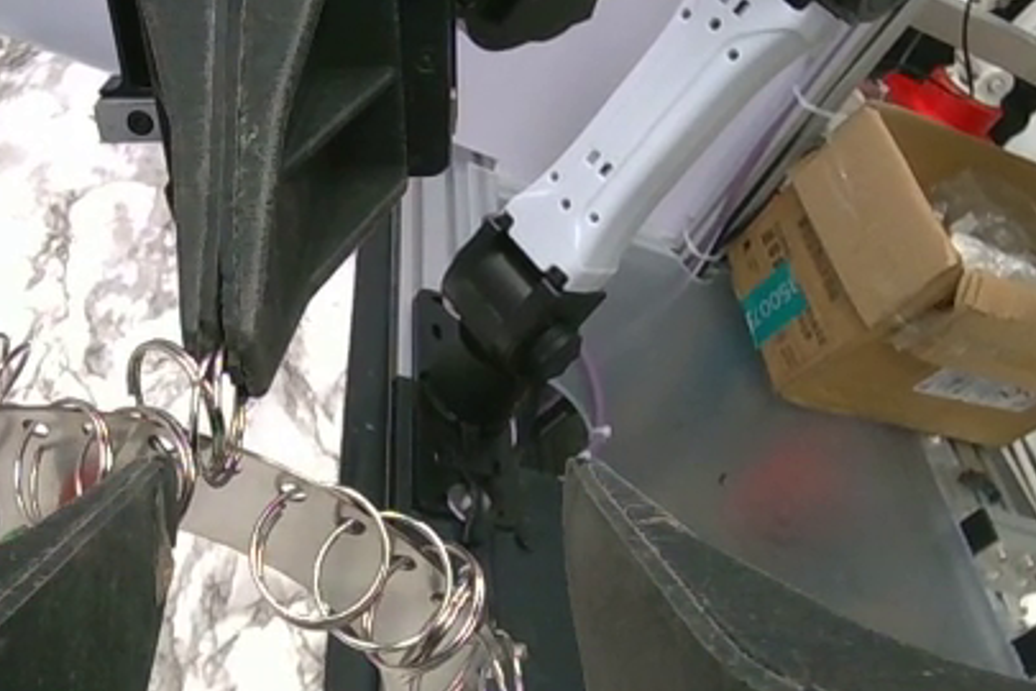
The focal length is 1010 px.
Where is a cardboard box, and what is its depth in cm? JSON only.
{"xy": [876, 326], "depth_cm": 75.8}
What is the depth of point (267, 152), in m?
0.155
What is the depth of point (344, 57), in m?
0.195
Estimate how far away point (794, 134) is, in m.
0.844
